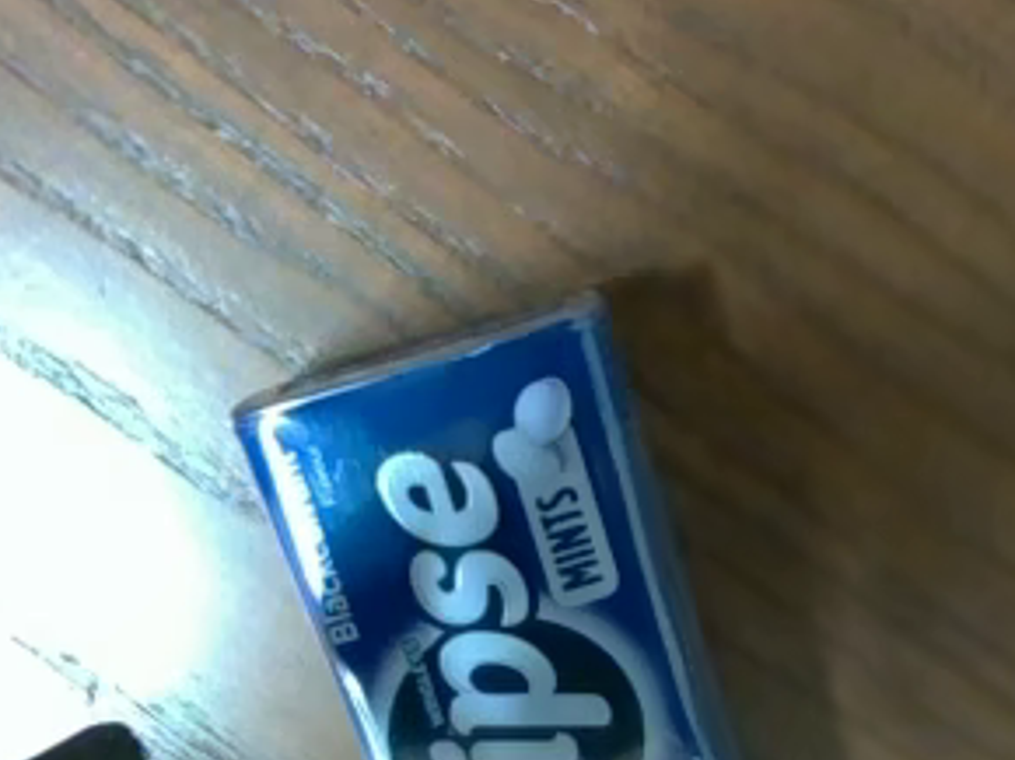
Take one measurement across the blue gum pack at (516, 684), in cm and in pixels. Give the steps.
True size: about 3.6 cm
Endpoints: (359, 731), (695, 632)
Apparent size = sqrt((695 - 359)^2 + (731 - 632)^2) = 350 px
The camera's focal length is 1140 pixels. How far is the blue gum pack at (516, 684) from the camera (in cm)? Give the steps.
Distance from the camera = focal length * true size / apparent size = 1140 * 3.6 / 350 = 11.7 cm
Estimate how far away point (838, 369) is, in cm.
13.5
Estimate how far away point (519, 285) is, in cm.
13.3
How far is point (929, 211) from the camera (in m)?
0.132
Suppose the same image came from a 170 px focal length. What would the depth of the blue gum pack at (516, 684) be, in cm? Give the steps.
Distance from the camera = focal length * true size / apparent size = 170 * 3.6 / 350 = 1.7 cm
